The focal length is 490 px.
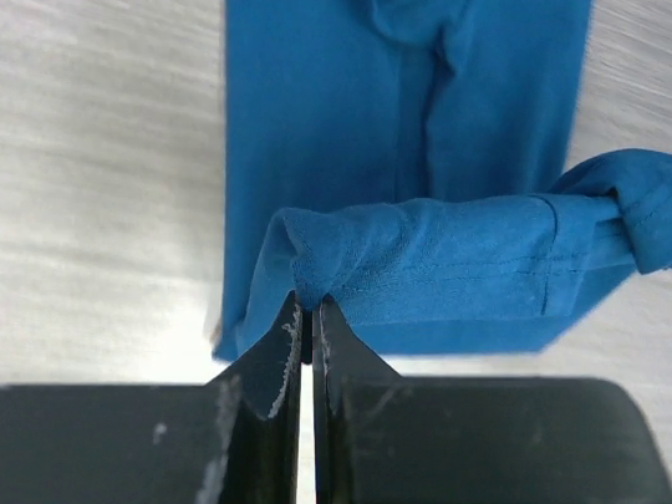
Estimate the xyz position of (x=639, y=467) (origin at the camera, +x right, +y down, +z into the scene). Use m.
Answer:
(0.019, 0.014, 0.032)

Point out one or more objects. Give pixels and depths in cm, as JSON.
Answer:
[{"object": "flat cloth", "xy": [472, 81], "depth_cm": 27.0}]

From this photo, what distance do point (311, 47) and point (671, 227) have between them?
0.177m

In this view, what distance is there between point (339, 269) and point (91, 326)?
16.1 centimetres

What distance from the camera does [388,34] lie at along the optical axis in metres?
0.245

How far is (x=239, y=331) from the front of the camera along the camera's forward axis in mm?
259

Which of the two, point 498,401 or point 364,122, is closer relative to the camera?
point 498,401

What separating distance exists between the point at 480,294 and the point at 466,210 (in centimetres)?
3.3

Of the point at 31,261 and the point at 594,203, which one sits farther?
the point at 31,261

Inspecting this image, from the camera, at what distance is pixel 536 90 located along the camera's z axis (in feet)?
0.927

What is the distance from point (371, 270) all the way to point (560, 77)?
209mm

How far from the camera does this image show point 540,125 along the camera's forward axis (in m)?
0.287

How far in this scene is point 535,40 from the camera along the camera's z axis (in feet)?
0.912

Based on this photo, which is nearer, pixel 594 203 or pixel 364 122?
pixel 594 203

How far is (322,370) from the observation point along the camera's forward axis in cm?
9.1

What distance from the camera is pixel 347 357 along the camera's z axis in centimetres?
9.4

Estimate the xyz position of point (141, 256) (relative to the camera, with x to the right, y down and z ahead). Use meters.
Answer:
(-0.099, 0.003, 0.246)

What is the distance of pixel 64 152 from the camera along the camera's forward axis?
0.225 metres
